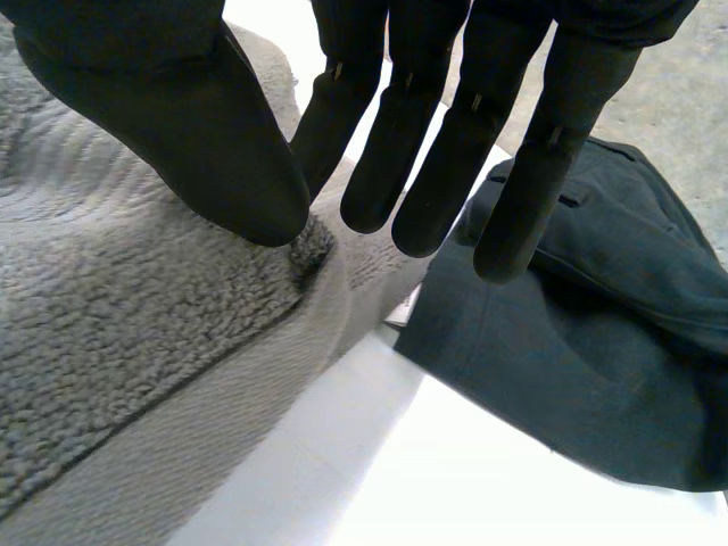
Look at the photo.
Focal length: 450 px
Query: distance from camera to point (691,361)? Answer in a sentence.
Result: I'd say 21.3 cm.
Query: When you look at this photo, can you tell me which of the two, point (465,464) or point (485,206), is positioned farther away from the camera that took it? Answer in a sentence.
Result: Point (485,206) is further.
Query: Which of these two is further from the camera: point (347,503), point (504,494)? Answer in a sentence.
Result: I think point (504,494).
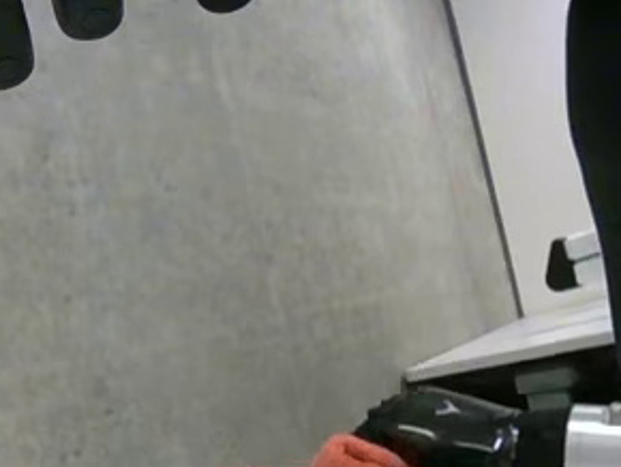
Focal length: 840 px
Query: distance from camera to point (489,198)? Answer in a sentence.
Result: I'd say 278.6 cm.
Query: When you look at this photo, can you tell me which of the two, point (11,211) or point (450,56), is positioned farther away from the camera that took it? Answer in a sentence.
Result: Point (450,56) is further.
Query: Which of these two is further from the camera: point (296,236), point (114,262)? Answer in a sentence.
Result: I think point (296,236).
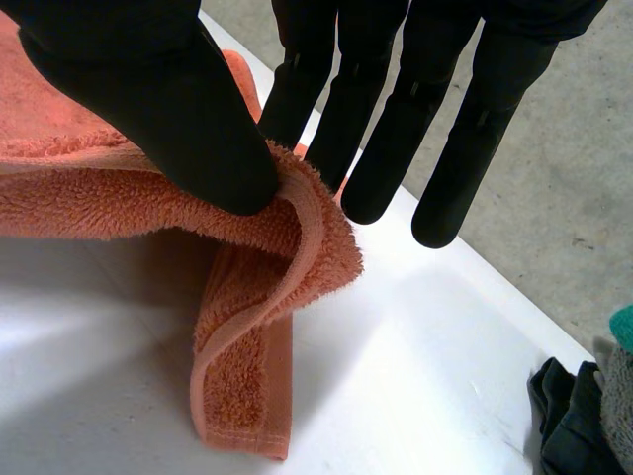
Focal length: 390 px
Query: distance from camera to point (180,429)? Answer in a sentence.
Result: I'd say 13.6 cm.
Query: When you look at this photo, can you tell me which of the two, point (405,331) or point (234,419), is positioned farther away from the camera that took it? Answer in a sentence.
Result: Point (405,331) is further.
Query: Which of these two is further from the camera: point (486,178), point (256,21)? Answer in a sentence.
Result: I think point (256,21).
